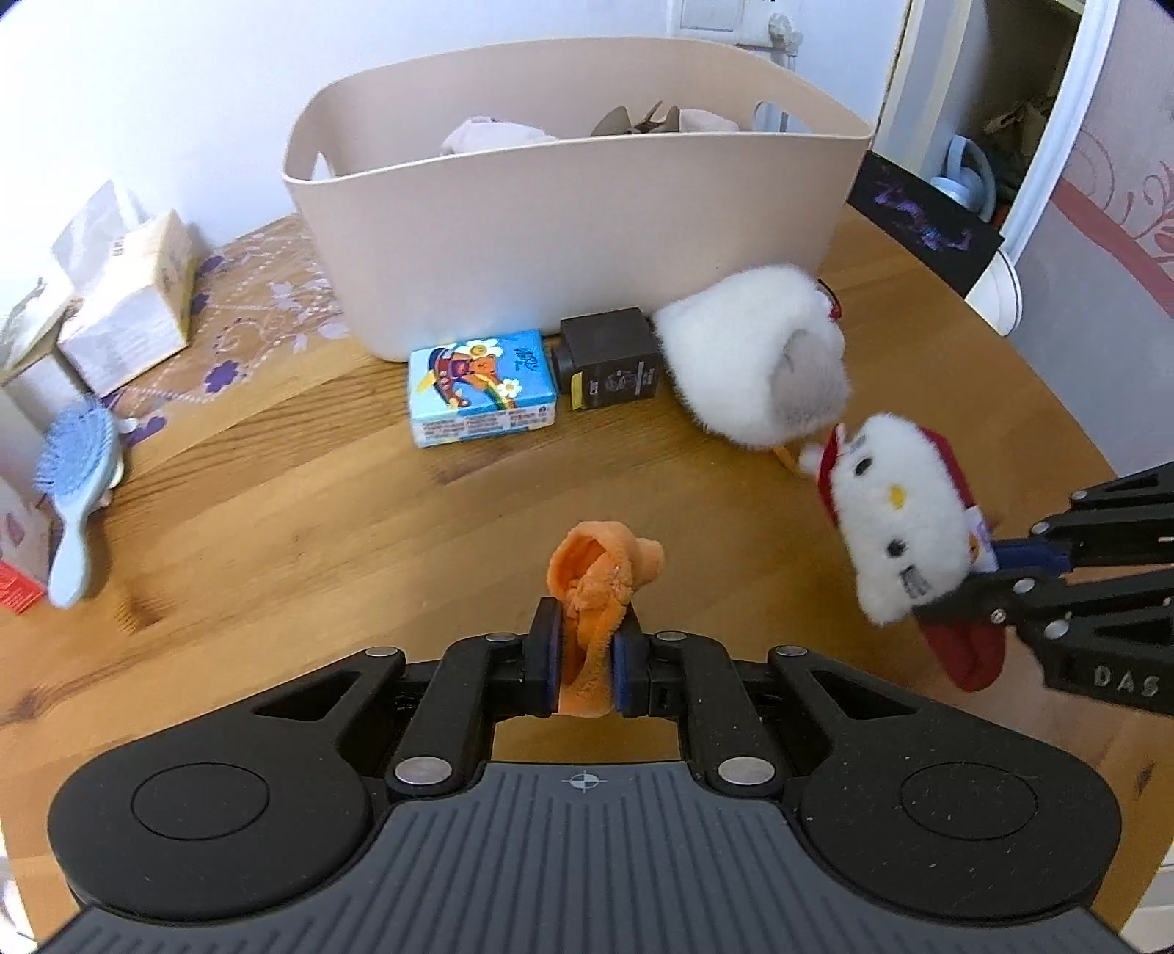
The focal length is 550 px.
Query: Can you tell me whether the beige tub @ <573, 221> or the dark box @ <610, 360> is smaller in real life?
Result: the dark box
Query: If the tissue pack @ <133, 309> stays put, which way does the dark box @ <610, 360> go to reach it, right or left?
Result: left
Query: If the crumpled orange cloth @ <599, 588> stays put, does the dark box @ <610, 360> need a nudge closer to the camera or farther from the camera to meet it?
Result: closer
